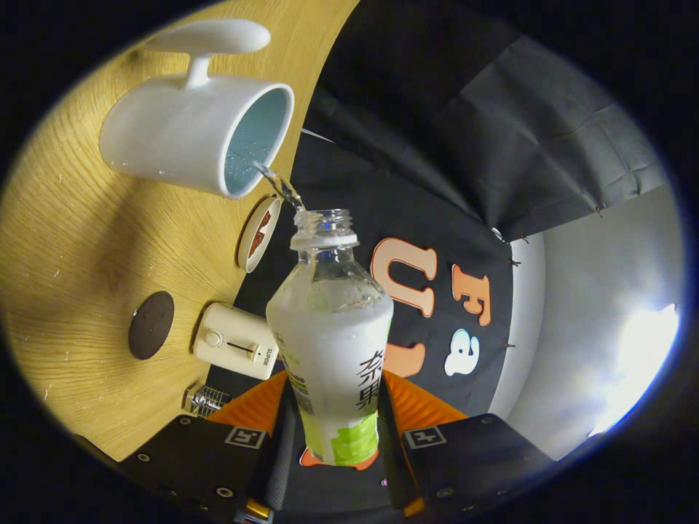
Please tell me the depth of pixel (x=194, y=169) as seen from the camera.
6.9 cm
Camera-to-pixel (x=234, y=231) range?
35.9 cm
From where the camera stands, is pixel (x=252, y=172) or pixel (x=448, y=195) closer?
pixel (x=252, y=172)
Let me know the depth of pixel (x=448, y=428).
6.3 cm
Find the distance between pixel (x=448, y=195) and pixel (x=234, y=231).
105.6 cm
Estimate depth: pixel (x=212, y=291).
34.5 cm
